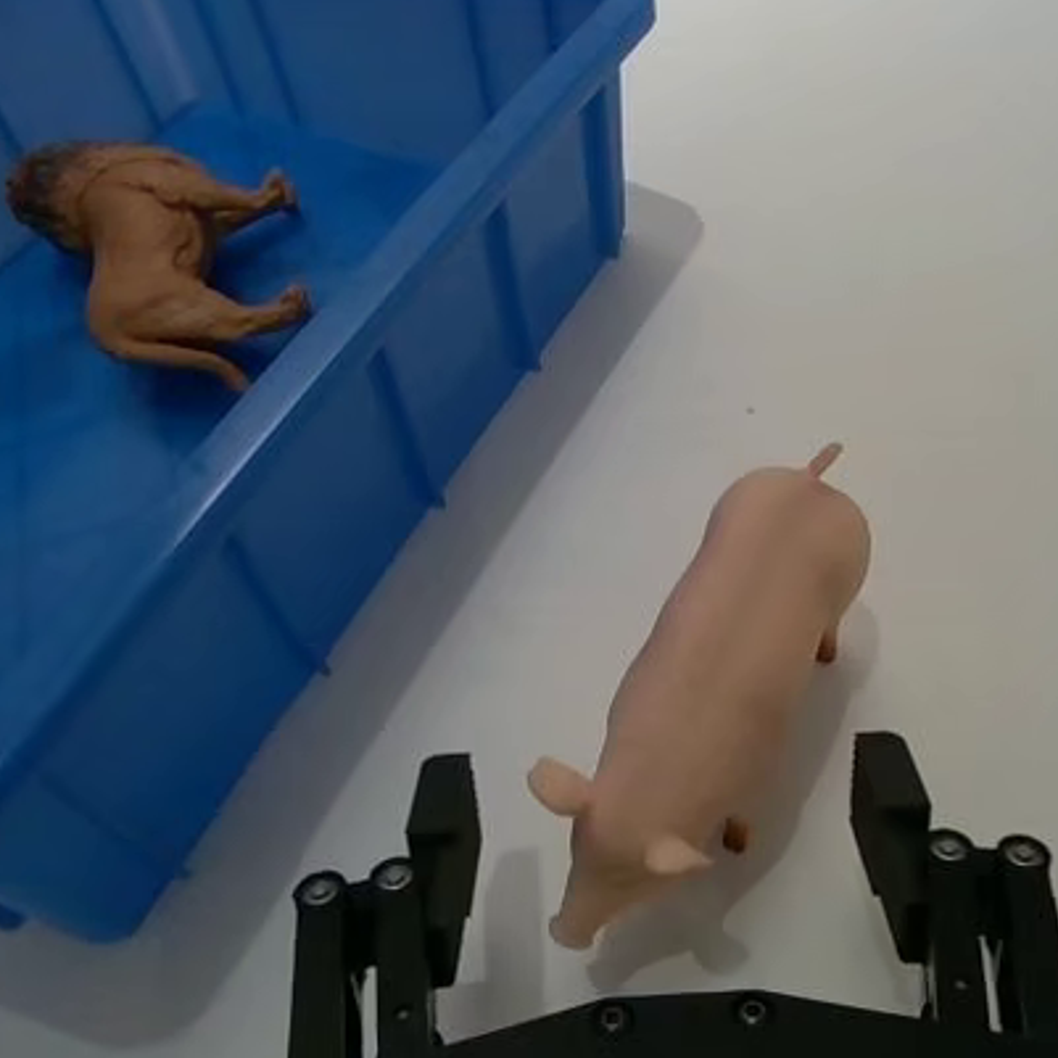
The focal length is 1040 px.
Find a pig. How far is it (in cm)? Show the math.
Pixel: (718, 660)
Endpoints: (552, 932), (851, 500)
Apparent size = sqrt((851 - 552)^2 + (932 - 500)^2) = 525 px
Physical size: about 8.9 cm
Distance = focal length * physical size / apparent size = 1040 * 8.9 / 525 = 17.6 cm
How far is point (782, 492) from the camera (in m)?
0.184
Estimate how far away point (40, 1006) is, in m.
0.186
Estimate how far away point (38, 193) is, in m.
0.269
